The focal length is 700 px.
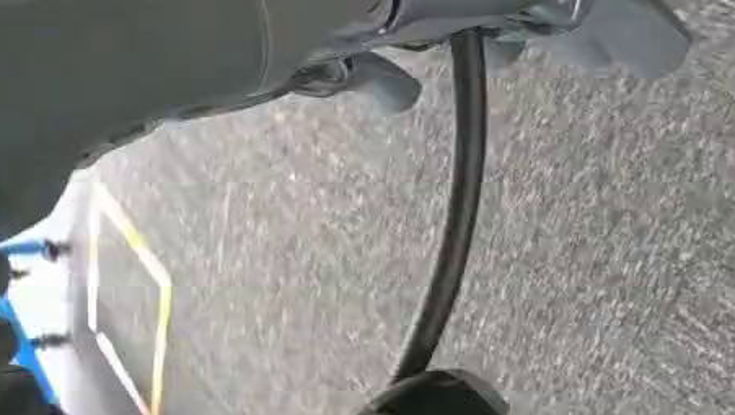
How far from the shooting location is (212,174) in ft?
4.310

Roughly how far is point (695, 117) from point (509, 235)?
0.868 ft

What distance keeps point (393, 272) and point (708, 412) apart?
464mm

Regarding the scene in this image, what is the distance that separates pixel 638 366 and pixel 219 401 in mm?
947

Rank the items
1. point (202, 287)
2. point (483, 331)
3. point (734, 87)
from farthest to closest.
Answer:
point (202, 287) > point (483, 331) > point (734, 87)

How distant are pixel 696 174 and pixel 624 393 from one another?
0.830 ft

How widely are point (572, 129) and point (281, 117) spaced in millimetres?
537

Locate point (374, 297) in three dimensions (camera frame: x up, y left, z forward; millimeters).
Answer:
(-130, -13, 1018)

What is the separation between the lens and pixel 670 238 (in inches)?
25.67

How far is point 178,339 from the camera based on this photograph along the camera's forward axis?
151.9 centimetres

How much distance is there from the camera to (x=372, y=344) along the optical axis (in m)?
1.037

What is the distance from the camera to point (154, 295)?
157.5 centimetres

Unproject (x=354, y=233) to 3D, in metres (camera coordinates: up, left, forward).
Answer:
(-0.038, 0.014, 1.034)

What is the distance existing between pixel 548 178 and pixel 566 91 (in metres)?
0.097

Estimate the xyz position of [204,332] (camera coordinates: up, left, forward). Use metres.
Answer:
(-0.246, 0.307, 1.431)

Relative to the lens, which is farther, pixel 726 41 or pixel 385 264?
pixel 385 264

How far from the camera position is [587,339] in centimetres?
74.3

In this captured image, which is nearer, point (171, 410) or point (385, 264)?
point (385, 264)

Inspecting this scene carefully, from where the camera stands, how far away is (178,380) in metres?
1.547

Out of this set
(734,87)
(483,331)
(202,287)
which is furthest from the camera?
(202,287)

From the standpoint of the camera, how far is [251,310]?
1283 mm

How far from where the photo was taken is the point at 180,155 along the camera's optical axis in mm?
1397
